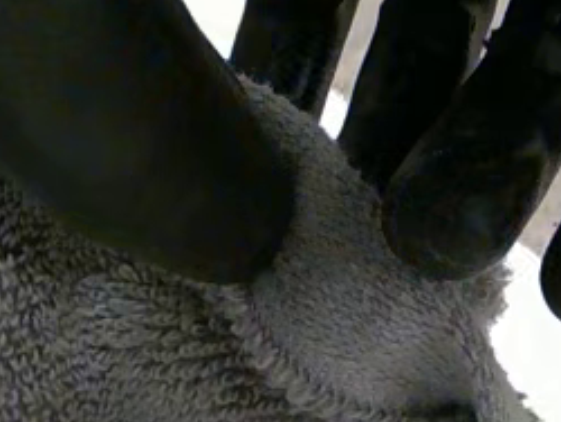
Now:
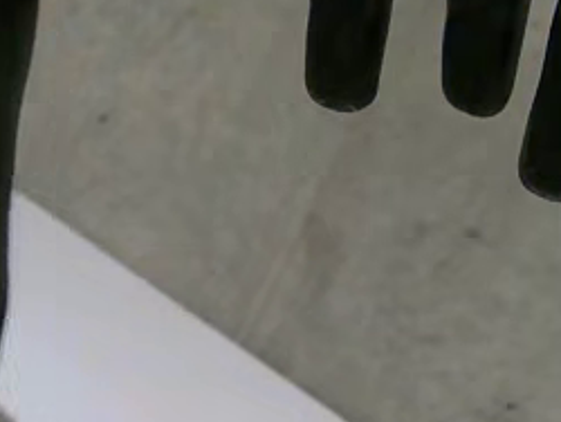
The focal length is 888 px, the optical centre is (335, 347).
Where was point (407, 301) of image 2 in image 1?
out of view
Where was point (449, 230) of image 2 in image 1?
out of view
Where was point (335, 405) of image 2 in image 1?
out of view
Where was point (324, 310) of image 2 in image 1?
out of view
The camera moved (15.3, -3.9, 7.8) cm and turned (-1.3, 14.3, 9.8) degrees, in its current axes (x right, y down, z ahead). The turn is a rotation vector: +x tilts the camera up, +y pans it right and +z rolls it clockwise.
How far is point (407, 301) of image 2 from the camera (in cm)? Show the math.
In image 1: out of view, so can't triangulate
Depth by eye ~ 63.3 cm
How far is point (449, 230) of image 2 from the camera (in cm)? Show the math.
In image 1: out of view, so can't triangulate
Depth by eye ~ 61.4 cm
